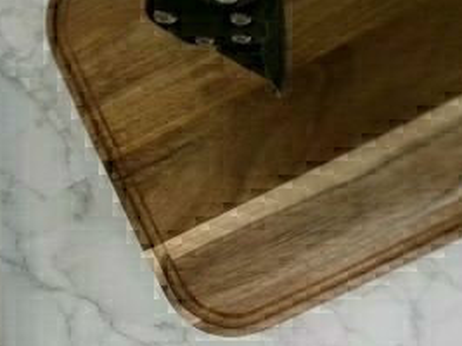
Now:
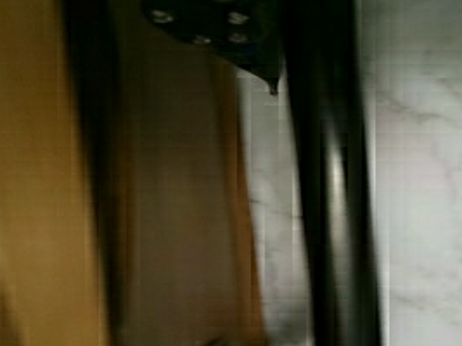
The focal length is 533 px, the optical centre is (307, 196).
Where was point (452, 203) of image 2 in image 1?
[70, 336]
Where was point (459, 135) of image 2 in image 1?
[73, 299]
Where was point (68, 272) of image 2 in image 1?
out of view
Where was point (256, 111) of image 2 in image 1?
out of view
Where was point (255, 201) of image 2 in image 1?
out of view
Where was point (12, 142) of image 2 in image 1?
out of view
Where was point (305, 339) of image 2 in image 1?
out of view
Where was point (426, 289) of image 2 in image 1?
out of view
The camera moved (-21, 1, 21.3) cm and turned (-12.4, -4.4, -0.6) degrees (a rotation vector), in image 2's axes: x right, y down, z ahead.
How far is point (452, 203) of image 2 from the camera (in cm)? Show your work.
Same point in image 1: (70, 336)
Lens distortion: small
Corrected for the turn = (70, 336) rotated by (12.4, 4.4, 0.6) degrees = (123, 213)
Shift in x = 123 - 452 = -329 px
Pixels from centre = 123 - 307 = -184 px
Depth = (focal length × move right - pixels from centre × move ahead) / shift = (533 × (-21) - (-184) × 21.3) / (-329) = (-11193 - (-3919.2)) / (-329) = -7273.8 / (-329) = 22.1 cm
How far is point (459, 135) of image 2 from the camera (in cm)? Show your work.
Same point in image 1: (73, 299)
Lens distortion: small
Corrected for the turn = (73, 299) rotated by (12.4, 4.4, 0.6) degrees = (124, 179)
Shift in x = 124 - 459 = -335 px
Pixels from centre = 124 - 307 = -183 px
Depth = (focal length × move right - pixels from centre × move ahead) / shift = (533 × (-21) - (-183) × 21.3) / (-335) = (-11193 - (-3897.9)) / (-335) = -7295.1 / (-335) = 21.8 cm
